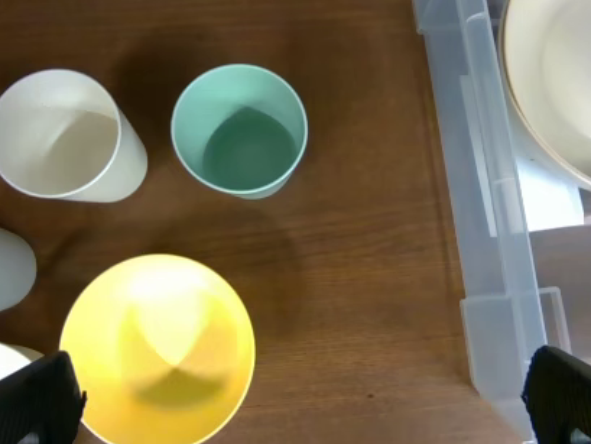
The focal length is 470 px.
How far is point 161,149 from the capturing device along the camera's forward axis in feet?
1.17

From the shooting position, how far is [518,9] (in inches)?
12.16

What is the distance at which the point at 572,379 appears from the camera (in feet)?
0.26

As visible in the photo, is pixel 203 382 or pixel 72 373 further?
pixel 203 382

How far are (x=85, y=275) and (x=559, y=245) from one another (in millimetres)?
347

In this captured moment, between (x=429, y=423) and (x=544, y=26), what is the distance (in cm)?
30.2

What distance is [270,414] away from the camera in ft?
1.09

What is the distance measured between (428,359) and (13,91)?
316mm

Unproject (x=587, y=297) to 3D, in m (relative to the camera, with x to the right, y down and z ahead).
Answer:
(0.212, 0.054, 0.334)

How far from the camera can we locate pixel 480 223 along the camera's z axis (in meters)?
0.33

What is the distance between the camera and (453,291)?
0.34 metres

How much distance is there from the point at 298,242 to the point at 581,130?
22.7cm

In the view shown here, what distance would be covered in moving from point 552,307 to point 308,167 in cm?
20.4

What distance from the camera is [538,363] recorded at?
0.300ft

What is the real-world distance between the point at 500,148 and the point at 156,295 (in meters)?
0.24

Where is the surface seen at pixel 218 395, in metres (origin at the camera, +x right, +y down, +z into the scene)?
(-0.052, 0.117, 0.322)

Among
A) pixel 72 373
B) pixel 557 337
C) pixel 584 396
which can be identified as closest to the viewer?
pixel 584 396

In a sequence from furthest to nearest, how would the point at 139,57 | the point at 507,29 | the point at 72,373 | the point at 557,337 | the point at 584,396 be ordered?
the point at 139,57 > the point at 557,337 > the point at 507,29 > the point at 72,373 > the point at 584,396

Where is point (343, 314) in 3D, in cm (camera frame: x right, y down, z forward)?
(3.5, 6.6, 33.8)

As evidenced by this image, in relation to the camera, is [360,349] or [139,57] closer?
[360,349]

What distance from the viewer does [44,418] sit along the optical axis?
85mm

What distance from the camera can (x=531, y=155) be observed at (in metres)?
0.34
